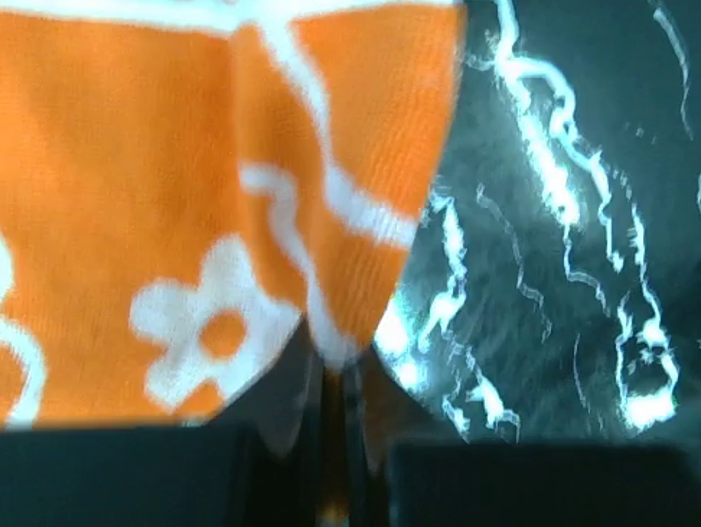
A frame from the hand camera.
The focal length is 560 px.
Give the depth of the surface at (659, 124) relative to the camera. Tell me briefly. Roughly 189mm from the viewpoint.
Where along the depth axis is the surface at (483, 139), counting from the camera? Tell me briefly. Roughly 181mm from the viewpoint.
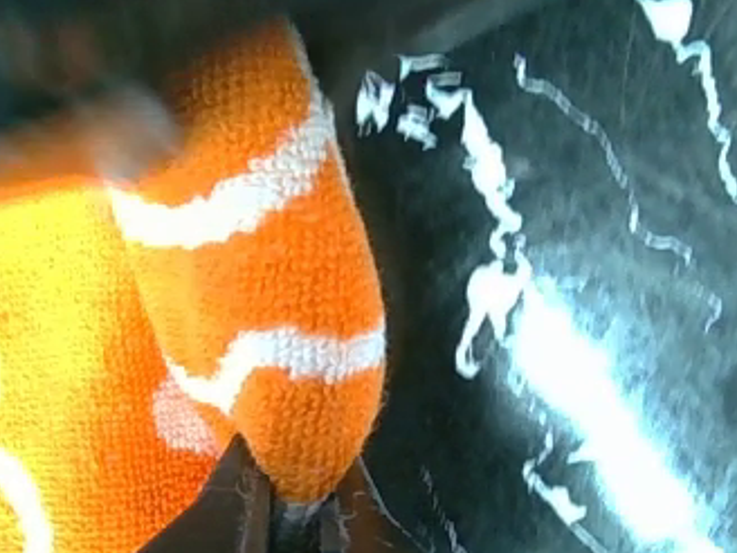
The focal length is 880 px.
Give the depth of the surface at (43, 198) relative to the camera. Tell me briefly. Roughly 156mm from the viewpoint.
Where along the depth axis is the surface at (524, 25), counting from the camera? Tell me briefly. Roughly 163mm from the viewpoint.
